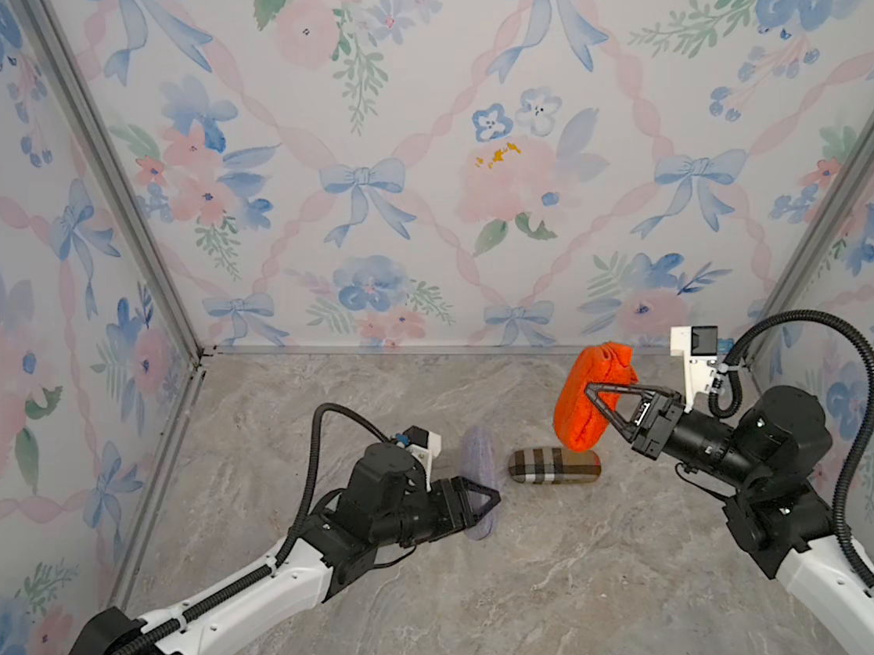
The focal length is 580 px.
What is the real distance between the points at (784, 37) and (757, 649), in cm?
87.5
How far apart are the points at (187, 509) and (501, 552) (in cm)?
53.9
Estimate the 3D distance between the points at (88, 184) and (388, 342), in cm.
59.7
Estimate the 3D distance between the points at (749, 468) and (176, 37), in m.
0.92
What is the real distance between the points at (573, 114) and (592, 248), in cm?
25.2
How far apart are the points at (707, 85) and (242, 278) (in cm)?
85.8
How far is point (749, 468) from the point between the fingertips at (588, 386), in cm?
18.4
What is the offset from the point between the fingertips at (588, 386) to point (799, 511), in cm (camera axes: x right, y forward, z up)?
17.3, -10.9, -12.3
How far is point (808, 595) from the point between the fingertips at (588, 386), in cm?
28.9
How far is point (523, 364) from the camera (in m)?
1.22
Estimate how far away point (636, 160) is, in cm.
95.6
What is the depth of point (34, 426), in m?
0.77
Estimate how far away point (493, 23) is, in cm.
81.0
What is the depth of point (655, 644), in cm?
86.3
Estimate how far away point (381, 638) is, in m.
0.86
